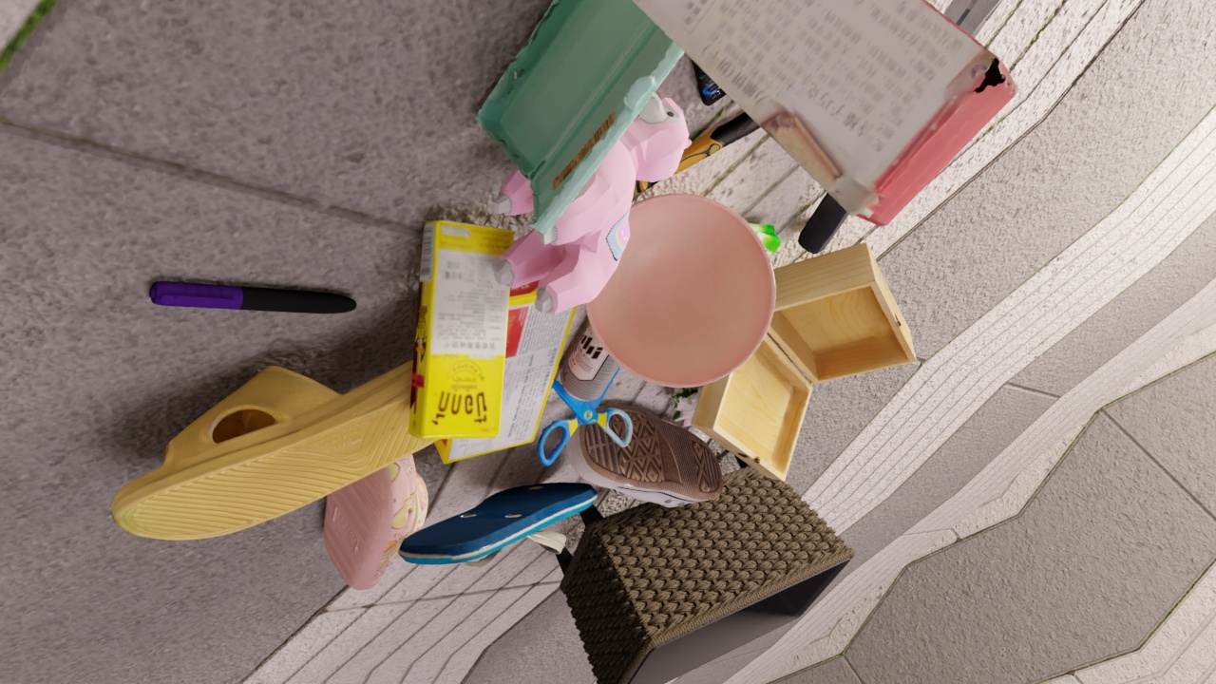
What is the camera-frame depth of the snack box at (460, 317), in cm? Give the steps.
Opposite edges: (469, 224), (453, 438)
Physical size across the view ≈ 15.0 cm
Size in the image = √((469 − 453)² + (438 − 224)²) = 215 px
Focal length ≈ 870 px
Depth = focal length × physical size / size in the image = 870 × 15.0 / 215 = 60.7 cm
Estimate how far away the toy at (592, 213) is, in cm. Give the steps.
Opposite edges: (666, 97), (538, 309)
Physical size across the view ≈ 17.0 cm
Size in the image = √((666 − 538)² + (309 − 97)²) = 248 px
Depth = focal length × physical size / size in the image = 870 × 17.0 / 248 = 59.6 cm
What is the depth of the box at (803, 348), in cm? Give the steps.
Opposite edges: (695, 427), (876, 262)
Physical size across the view ≈ 26.4 cm
Size in the image = √((876 − 695)² + (427 − 262)²) = 245 px
Depth = focal length × physical size / size in the image = 870 × 26.4 / 245 = 93.7 cm
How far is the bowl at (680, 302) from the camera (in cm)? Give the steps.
Opposite edges: (680, 193), (680, 387)
Physical size across the view ≈ 15.8 cm
Size in the image = 387 − 193 = 194 px
Depth = focal length × physical size / size in the image = 870 × 15.8 / 194 = 70.9 cm
